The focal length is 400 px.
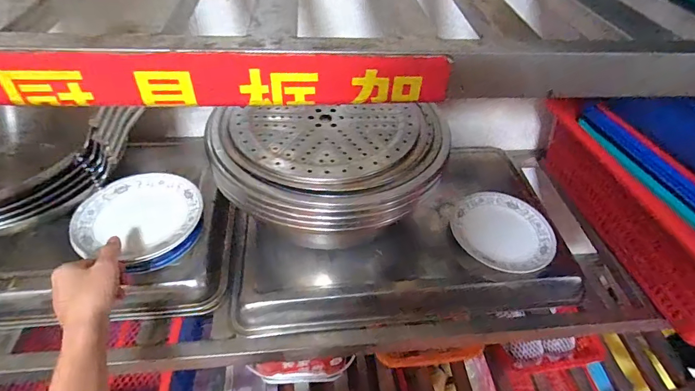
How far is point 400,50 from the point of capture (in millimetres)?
285

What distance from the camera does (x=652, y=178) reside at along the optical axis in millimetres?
630

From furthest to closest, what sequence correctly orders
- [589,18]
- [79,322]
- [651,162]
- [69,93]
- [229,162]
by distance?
[651,162], [229,162], [79,322], [589,18], [69,93]

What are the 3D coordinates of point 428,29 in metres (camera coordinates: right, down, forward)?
(0.065, -0.133, 0.316)

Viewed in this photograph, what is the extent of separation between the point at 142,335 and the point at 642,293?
0.797 metres

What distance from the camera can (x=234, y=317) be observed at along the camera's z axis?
0.603m

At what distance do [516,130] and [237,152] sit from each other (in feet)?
2.171

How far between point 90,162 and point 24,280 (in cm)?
18.6

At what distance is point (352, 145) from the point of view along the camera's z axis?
573mm

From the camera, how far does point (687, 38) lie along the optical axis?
37.2 cm

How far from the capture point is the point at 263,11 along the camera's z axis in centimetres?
32.8

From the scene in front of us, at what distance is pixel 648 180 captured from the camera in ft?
2.083

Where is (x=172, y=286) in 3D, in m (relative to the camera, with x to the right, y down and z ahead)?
(-0.254, 0.132, 0.588)

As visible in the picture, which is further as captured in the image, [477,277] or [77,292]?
[477,277]

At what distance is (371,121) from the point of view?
2.030 feet

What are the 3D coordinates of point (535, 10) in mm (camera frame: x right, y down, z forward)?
(213, -209, 444)

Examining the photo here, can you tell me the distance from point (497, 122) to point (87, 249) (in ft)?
2.676

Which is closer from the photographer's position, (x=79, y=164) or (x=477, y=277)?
(x=79, y=164)

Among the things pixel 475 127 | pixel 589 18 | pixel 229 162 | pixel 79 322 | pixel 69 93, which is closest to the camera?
pixel 69 93

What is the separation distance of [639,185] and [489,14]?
45.9 centimetres

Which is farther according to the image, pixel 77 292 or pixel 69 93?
pixel 77 292

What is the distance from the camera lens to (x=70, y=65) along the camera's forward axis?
10.57 inches

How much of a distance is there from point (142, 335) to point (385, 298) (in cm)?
38.5
